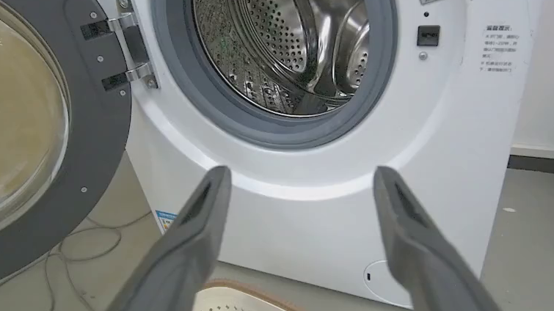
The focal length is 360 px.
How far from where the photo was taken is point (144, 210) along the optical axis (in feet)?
3.294

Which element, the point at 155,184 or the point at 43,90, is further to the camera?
the point at 155,184

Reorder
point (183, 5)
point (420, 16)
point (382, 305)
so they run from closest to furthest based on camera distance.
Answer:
point (420, 16), point (183, 5), point (382, 305)

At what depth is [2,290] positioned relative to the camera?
2.710 ft

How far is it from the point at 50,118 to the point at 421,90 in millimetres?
471

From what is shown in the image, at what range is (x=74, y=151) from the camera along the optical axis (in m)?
0.514

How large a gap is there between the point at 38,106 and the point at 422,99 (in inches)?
18.82

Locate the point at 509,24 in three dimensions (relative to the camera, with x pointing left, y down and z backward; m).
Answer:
(-0.217, -0.122, -0.322)

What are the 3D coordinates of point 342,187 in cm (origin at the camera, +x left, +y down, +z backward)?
(-9.5, 4.6, -52.1)

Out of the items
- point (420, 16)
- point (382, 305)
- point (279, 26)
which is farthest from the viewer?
point (279, 26)

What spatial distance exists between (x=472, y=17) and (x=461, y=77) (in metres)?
0.060

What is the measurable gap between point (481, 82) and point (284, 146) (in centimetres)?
27.6

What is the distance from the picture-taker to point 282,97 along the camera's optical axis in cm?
84.6

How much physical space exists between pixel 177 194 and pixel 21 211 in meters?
0.246

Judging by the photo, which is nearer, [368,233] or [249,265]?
[368,233]

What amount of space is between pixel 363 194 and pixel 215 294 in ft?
0.895

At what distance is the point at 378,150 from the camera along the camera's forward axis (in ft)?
1.551

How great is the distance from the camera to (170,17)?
1.687 ft

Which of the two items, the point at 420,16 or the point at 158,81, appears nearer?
the point at 420,16

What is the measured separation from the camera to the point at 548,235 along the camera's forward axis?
0.712m

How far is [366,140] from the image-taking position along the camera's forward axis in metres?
0.473

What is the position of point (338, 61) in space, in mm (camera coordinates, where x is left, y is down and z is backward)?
(-141, -215, -821)

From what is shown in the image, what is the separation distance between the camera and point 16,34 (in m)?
0.434
